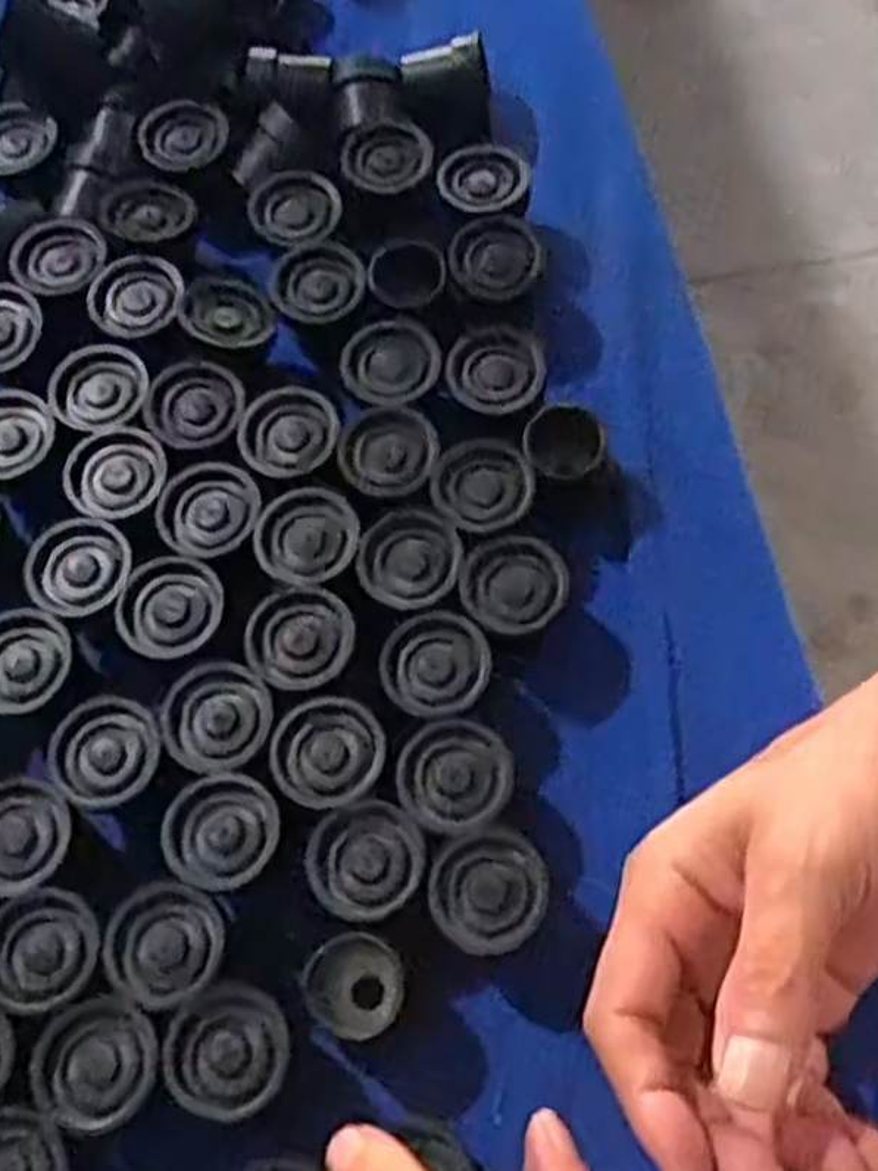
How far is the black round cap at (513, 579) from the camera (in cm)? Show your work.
Endpoints: (457, 586), (570, 586)
True size ≈ 3.8 cm
Size in pixels = 570 − 457 = 113 px
Focal length ≈ 1150 px
Depth = focal length × true size / size in pixels = 1150 × 3.8 / 113 = 38.7 cm
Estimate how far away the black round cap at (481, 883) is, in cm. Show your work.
Endpoints: (495, 826), (495, 957)
True size ≈ 4.1 cm
Size in pixels = 957 − 826 = 131 px
Depth = focal length × true size / size in pixels = 1150 × 4.1 / 131 = 36.0 cm
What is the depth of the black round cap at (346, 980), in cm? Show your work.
Endpoints: (352, 931), (352, 1042)
True size ≈ 3.4 cm
Size in pixels = 1042 − 931 = 111 px
Depth = focal length × true size / size in pixels = 1150 × 3.4 / 111 = 35.2 cm
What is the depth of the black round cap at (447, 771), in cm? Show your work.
Endpoints: (395, 777), (515, 777)
True size ≈ 3.8 cm
Size in pixels = 515 − 395 = 120 px
Depth = focal length × true size / size in pixels = 1150 × 3.8 / 120 = 36.4 cm
